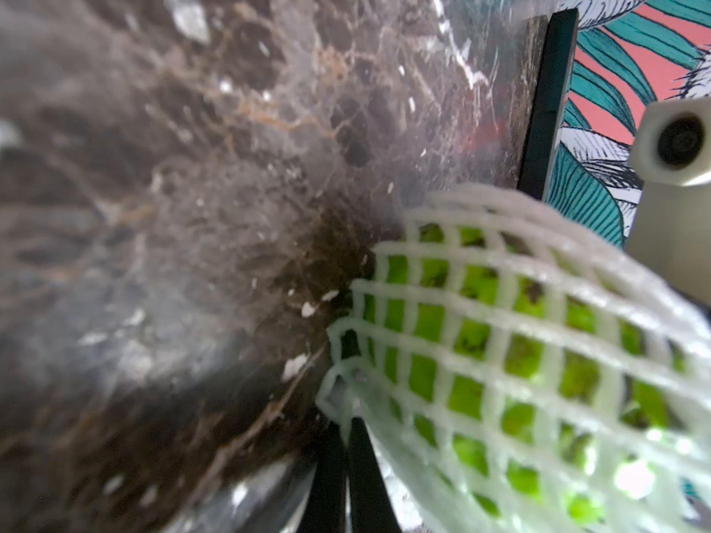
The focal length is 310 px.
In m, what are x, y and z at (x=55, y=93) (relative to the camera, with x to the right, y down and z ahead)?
(-0.034, -0.018, 0.033)

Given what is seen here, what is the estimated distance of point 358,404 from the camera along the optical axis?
95mm

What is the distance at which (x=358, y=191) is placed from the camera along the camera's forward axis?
87 millimetres

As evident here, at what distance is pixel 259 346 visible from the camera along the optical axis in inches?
2.56

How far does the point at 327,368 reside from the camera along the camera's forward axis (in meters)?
0.089

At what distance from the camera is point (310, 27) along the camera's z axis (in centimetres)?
6.2

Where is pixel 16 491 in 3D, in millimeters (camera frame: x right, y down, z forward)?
(-41, 25, 36)

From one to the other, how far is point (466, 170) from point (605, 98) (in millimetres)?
518

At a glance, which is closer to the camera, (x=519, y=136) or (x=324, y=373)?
(x=324, y=373)

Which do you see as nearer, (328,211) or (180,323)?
(180,323)

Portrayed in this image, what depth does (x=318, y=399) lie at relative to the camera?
0.286 ft

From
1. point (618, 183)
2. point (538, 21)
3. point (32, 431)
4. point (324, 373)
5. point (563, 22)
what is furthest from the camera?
point (618, 183)

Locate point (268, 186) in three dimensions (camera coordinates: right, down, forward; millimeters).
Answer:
(-17, -15, 60)

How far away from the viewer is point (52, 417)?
0.037 meters

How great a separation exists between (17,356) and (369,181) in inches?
3.10

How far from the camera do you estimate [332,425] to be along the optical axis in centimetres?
9.0

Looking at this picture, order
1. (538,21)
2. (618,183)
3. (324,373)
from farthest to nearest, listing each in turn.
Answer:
(618,183)
(538,21)
(324,373)

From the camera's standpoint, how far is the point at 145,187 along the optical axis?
42 mm

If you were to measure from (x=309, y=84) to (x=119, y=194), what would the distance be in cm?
4.3

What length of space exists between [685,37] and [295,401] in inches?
27.54

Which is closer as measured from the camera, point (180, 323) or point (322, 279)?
point (180, 323)

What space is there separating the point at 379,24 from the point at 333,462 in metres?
0.108
